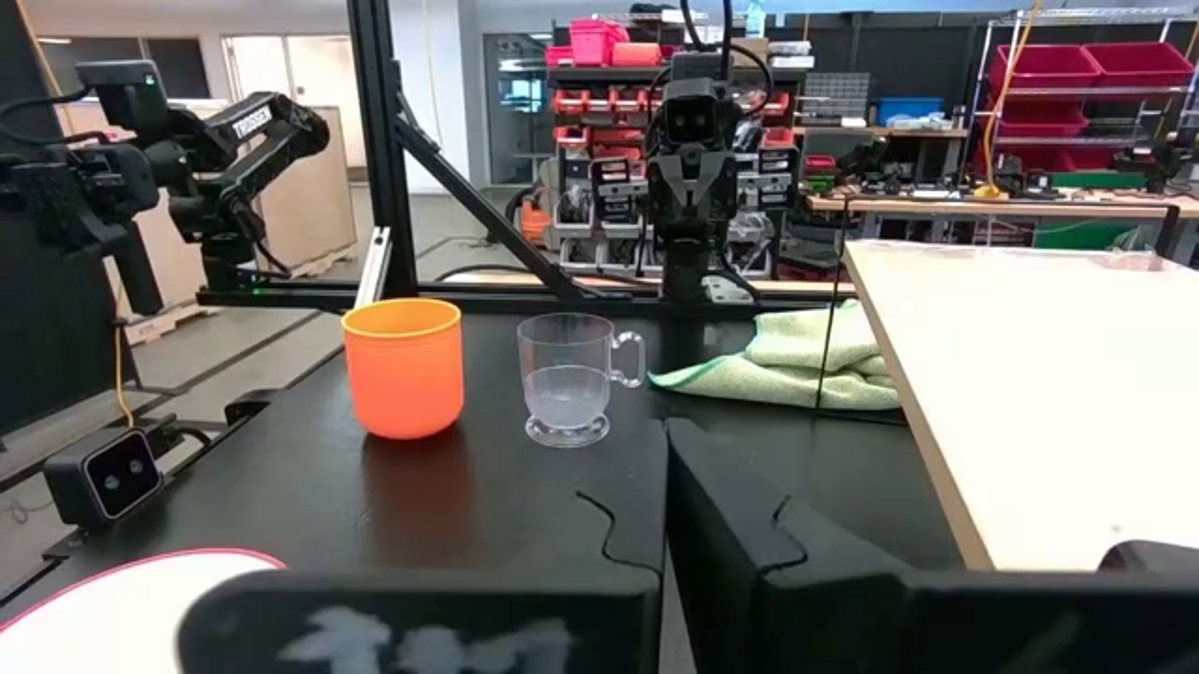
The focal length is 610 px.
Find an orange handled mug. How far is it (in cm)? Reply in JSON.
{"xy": [409, 394], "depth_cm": 44.1}
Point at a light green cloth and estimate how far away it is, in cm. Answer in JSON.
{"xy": [772, 373], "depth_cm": 53.2}
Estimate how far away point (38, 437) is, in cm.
215.9
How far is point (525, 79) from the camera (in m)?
4.597
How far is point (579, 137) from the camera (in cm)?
249.2
